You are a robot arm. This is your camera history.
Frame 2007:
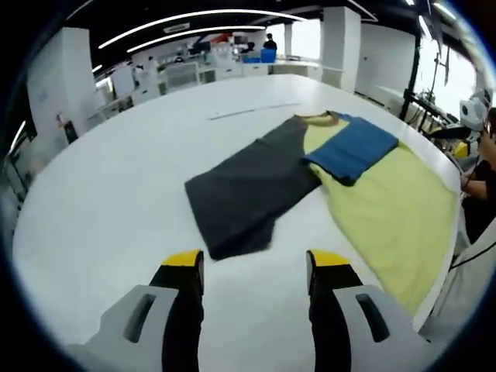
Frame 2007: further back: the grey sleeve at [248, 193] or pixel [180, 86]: pixel [180, 86]
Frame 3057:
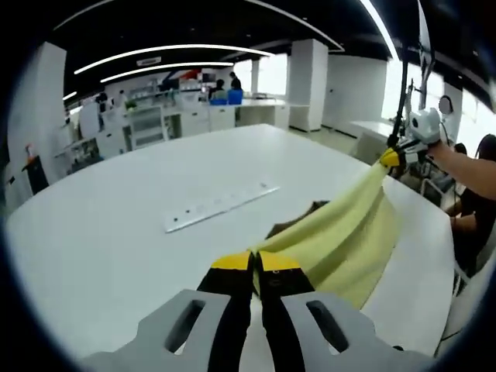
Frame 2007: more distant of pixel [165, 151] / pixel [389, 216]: pixel [165, 151]
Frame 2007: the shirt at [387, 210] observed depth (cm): 17.7
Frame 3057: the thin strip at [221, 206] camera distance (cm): 34.8
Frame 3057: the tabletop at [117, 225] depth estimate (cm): 26.3
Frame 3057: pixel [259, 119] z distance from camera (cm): 312.8
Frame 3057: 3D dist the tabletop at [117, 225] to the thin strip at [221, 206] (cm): 25.2
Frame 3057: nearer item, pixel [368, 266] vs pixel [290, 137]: pixel [368, 266]
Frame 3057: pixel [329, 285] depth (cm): 18.4
